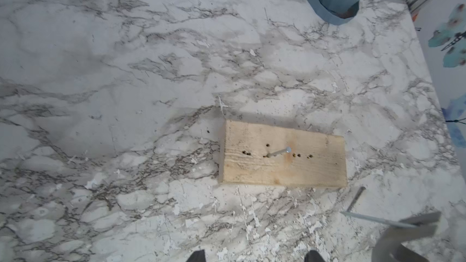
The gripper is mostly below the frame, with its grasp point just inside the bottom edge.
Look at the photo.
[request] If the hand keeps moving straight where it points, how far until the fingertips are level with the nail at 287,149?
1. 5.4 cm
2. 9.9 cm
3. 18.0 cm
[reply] 3.
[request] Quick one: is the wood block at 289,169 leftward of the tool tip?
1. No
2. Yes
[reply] 1.
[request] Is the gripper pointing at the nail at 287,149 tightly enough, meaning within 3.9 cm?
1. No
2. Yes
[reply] 1.
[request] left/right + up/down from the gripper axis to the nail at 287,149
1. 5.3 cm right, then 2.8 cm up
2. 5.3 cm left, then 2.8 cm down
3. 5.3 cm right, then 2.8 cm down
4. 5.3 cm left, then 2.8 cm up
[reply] 3.
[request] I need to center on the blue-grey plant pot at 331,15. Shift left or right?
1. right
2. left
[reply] 1.
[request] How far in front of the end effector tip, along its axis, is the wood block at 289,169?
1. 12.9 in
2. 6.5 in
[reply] 2.
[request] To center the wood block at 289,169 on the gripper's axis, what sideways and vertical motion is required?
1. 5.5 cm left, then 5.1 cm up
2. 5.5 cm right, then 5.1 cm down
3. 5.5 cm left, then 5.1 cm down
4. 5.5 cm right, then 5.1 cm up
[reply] 2.
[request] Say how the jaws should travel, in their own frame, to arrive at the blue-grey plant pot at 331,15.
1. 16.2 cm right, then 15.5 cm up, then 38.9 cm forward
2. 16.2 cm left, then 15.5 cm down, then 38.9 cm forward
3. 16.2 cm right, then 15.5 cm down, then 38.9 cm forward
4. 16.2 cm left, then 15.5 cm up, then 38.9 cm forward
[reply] 1.
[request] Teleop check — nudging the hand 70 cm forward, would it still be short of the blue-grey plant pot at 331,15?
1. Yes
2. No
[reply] 2.
